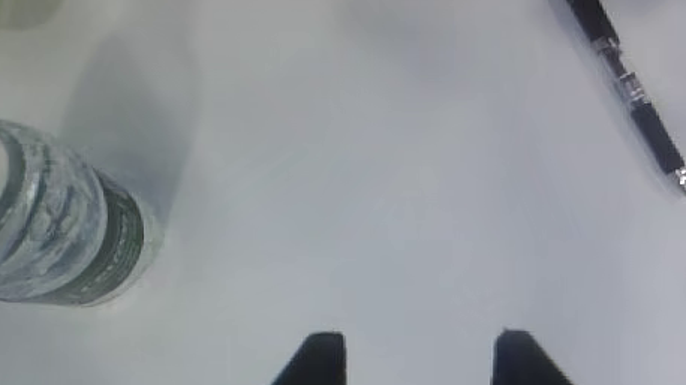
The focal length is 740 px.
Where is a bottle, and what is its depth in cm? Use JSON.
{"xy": [26, 223], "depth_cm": 24.2}
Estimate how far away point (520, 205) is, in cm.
38.6
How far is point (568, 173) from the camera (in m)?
0.391
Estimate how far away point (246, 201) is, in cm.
37.5
